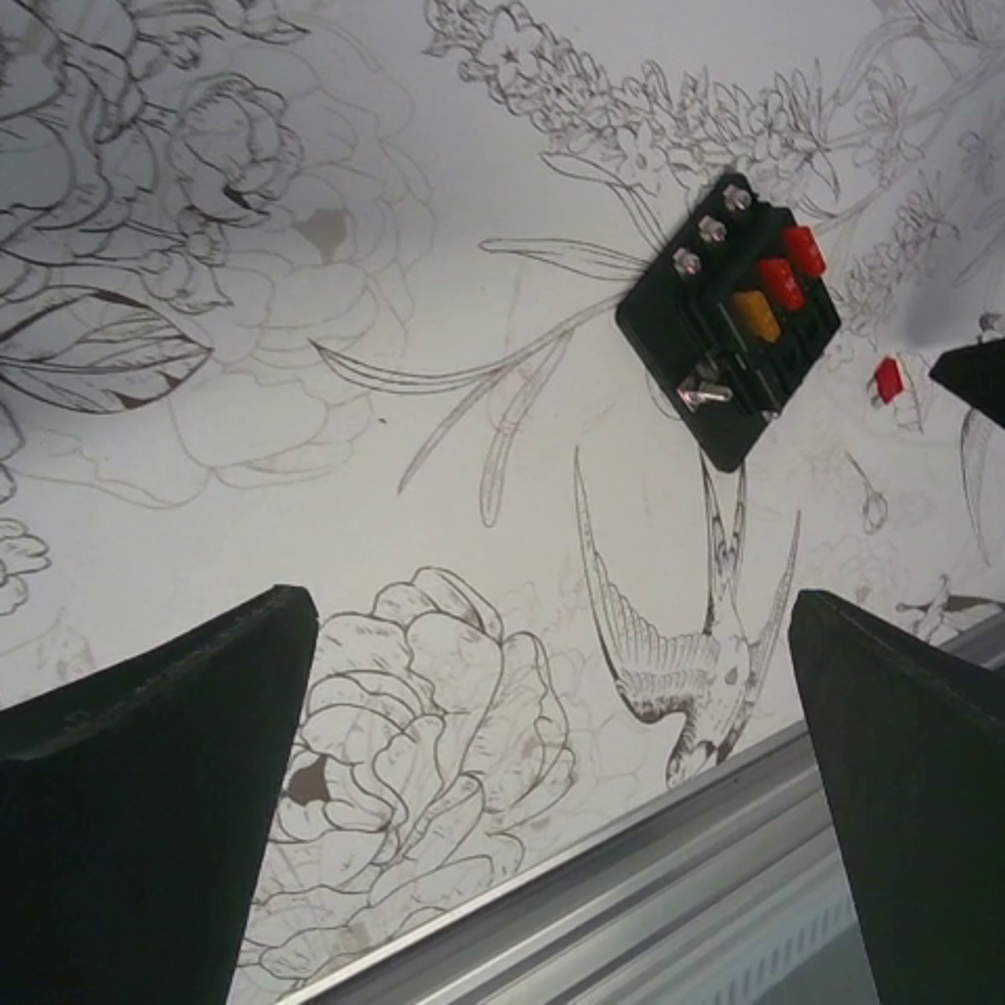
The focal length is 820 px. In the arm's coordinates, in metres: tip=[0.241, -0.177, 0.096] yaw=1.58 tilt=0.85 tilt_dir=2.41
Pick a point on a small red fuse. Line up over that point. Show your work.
Small red fuse: at (775, 273)
Going straight down, the gripper lands at: (327, 493)
Gap right in the picture ≈ 0.145 m
Gap up in the picture ≈ 0.057 m
Picture right, in the arm's axes = (cos(yaw), sin(yaw)) = (cos(1.58), sin(1.58)) = (-0.009, 1.000)
Picture up, in the arm's axes = (-sin(yaw), cos(yaw)) = (-1.000, -0.009)
Move = gap right × picture right + gap up × picture up = 0.145 × (-0.009, 1.000) + 0.057 × (-1.000, -0.009) = (-0.058, 0.144) m
Goal = tip + move = (0.241, -0.177) + (-0.058, 0.144) = (0.183, -0.033) m
Length of the move = √((-0.058)² + 0.144²) = 0.155 m
Already lined up (within 0.02 m)? 0.155 ≥ 0.02, so no
